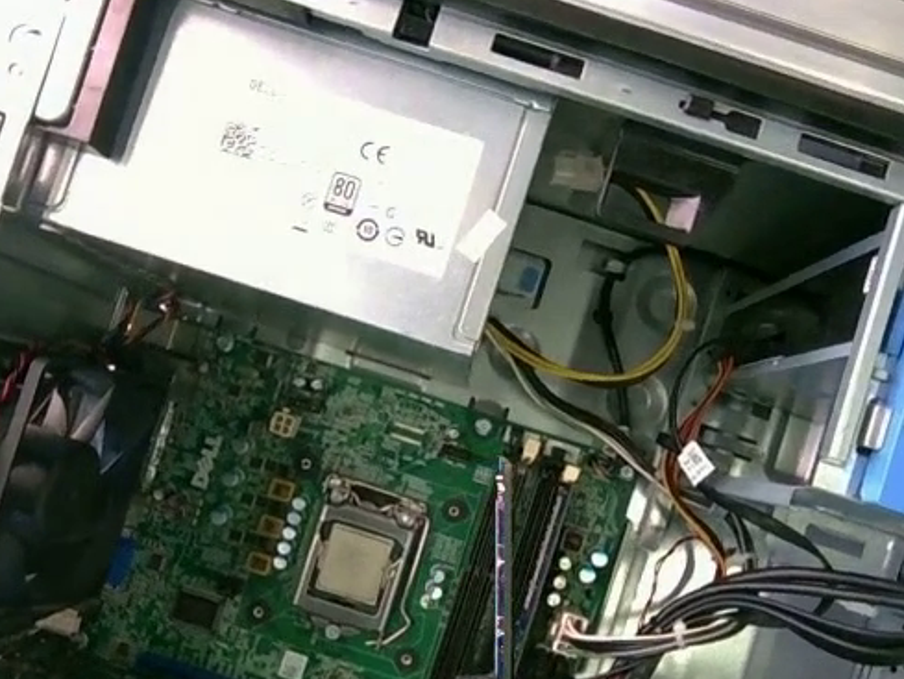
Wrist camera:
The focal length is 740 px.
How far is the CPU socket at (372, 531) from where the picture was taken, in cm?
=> 34.9 centimetres, roughly.
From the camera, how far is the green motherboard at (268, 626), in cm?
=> About 35.2 centimetres.
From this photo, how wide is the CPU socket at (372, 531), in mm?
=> 49 millimetres wide.
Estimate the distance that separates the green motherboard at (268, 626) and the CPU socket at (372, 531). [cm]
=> It comes to 6.8 centimetres.
